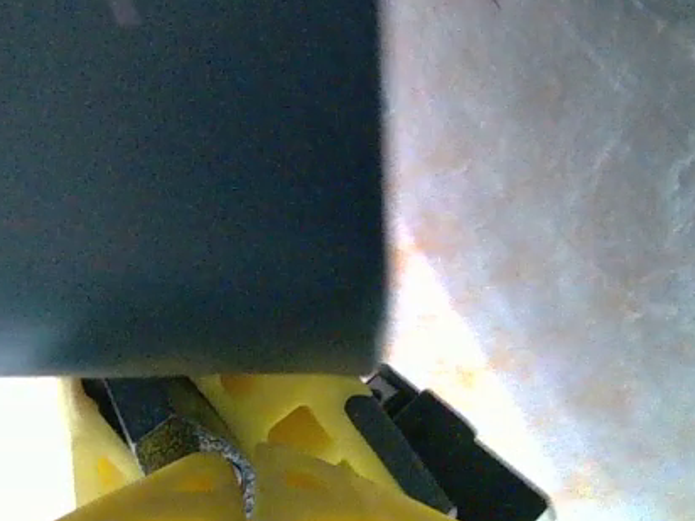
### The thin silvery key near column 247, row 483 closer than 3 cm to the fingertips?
yes

